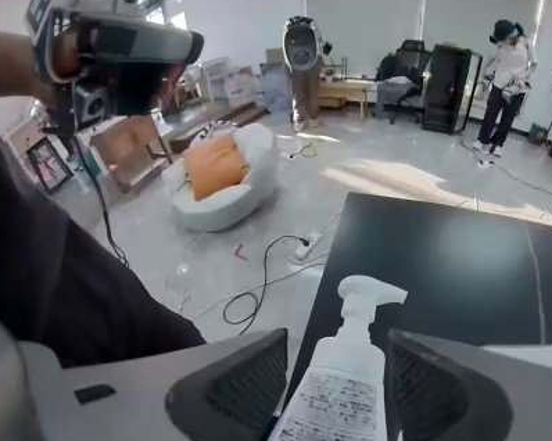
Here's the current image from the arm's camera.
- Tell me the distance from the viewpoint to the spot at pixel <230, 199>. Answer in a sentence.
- I'd say 4.2 feet.
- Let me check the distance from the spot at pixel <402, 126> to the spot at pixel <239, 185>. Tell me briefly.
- Around 7.2 feet.
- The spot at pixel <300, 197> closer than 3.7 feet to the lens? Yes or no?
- no
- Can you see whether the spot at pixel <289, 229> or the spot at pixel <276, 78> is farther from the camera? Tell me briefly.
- Probably the spot at pixel <276, 78>.
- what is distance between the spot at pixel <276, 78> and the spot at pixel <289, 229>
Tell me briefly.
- Estimated: 8.1 feet.
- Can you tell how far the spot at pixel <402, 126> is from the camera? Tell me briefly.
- 7.2 feet.
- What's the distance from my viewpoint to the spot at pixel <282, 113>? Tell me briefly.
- Depth: 9.8 feet.
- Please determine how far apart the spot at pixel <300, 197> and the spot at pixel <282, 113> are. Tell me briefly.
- Roughly 6.8 feet in a straight line.
